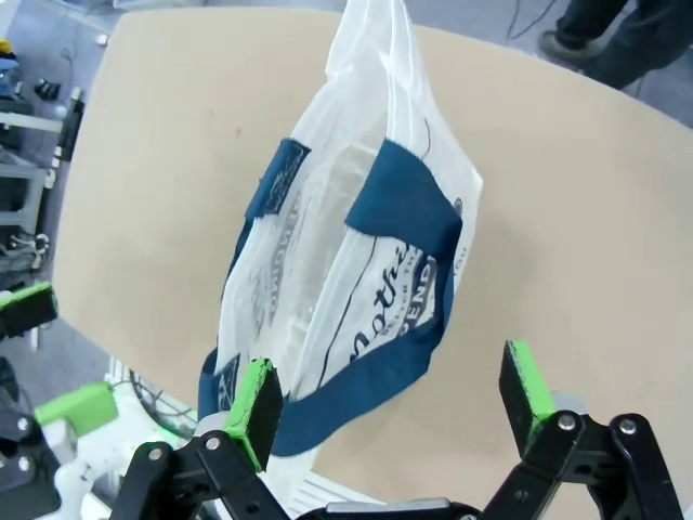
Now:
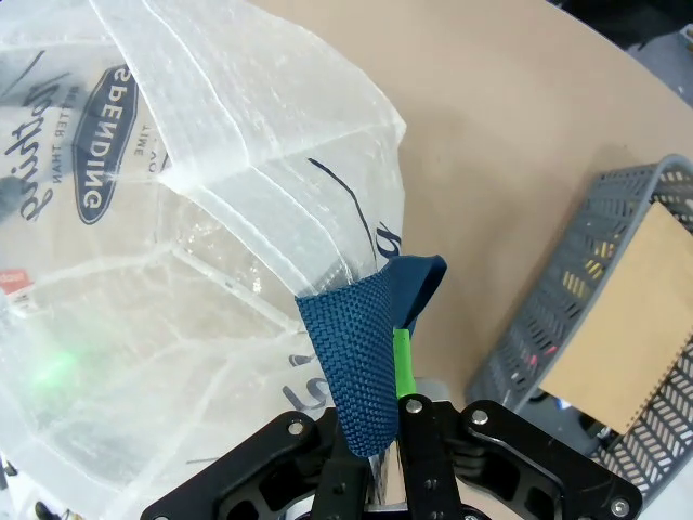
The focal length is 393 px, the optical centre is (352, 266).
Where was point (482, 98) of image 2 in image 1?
[518, 171]
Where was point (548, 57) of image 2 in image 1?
[566, 125]
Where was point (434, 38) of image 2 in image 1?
[471, 126]
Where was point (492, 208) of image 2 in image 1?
[540, 263]
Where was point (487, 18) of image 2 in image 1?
[511, 100]
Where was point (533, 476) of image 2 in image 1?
on the gripper
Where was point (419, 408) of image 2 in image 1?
on the gripper
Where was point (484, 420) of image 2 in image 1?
on the gripper
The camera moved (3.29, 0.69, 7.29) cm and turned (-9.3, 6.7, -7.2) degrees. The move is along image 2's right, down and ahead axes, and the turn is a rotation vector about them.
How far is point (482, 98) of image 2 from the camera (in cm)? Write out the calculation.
In image 1: (518, 171)
Lens distortion: too large to triangulate
Depth: about 32.9 cm
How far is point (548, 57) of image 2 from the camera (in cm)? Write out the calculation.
In image 1: (566, 125)
Lens distortion: too large to triangulate
Depth: about 31.1 cm
